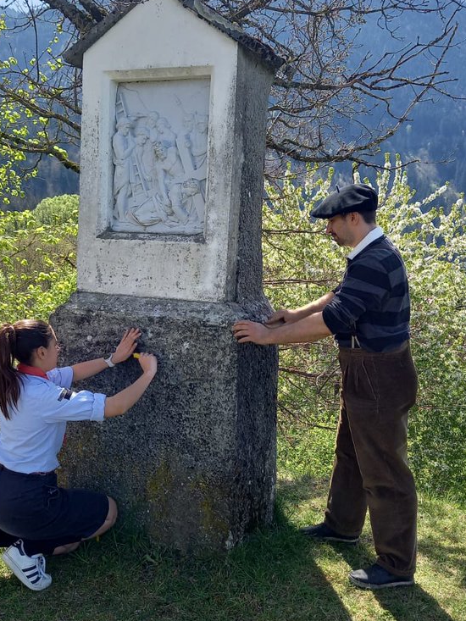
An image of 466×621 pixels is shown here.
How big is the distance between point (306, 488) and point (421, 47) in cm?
349

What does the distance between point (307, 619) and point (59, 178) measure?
50.4 meters

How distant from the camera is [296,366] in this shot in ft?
33.1

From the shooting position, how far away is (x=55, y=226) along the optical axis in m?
11.0

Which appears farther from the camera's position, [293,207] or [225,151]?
[293,207]

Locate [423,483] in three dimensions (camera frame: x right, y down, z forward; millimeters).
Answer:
(2197, 1992, 7875)

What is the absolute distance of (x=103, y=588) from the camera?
3291 millimetres

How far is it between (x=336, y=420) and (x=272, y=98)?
4854 millimetres

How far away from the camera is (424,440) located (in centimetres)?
975

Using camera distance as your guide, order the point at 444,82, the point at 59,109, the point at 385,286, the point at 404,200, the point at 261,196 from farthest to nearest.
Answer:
1. the point at 404,200
2. the point at 59,109
3. the point at 444,82
4. the point at 261,196
5. the point at 385,286

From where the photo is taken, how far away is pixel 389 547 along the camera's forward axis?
3.39m

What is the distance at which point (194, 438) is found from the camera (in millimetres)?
3466

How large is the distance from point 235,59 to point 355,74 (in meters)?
2.63

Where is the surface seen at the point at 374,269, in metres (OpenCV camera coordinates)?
(0.67, -0.20, 3.18)

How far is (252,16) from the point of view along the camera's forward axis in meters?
6.10

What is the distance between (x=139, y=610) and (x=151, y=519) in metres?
0.52

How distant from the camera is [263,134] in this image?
156 inches

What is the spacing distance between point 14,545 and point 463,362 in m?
8.97

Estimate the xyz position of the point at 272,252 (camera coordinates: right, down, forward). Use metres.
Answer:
(0.66, -0.98, 11.18)

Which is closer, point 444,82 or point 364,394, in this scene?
point 364,394

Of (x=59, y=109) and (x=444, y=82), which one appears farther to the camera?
(x=59, y=109)

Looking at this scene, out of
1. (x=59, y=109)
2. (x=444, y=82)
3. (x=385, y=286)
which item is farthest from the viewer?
(x=59, y=109)

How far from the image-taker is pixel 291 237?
430 inches
